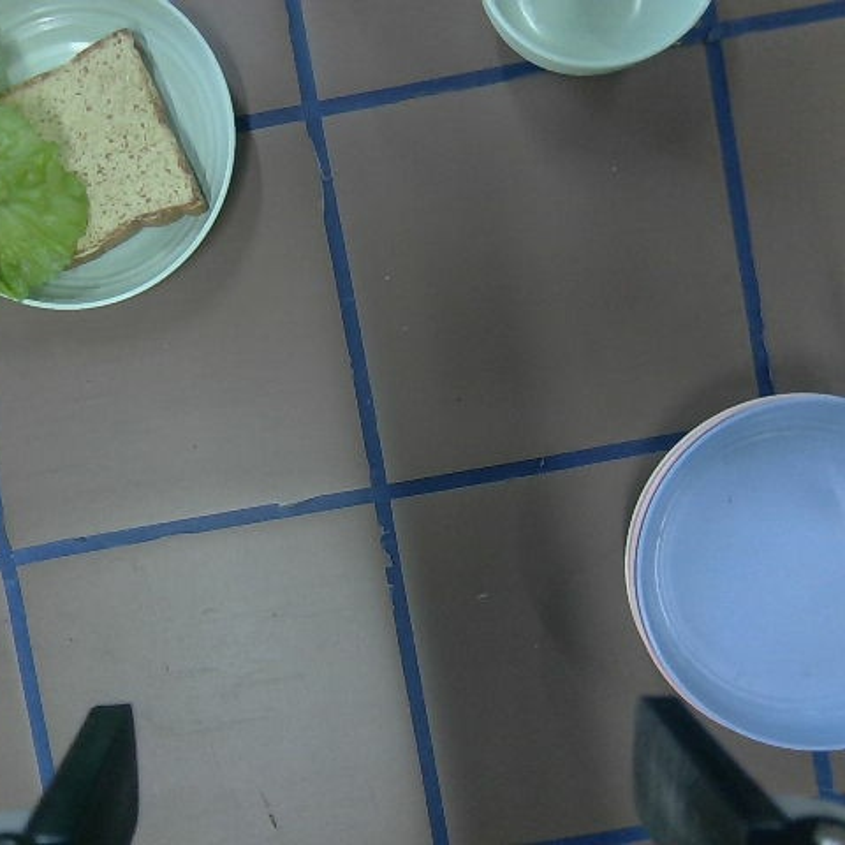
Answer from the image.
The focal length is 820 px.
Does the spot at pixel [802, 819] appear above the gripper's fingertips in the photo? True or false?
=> False.
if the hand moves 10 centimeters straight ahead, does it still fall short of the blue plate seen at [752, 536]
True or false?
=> True.
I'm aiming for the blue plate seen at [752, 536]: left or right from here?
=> Right.
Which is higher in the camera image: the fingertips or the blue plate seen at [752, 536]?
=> The blue plate seen at [752, 536].
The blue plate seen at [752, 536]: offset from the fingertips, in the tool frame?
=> 25.1 centimeters to the right, then 4.8 centimeters down, then 33.6 centimeters forward.
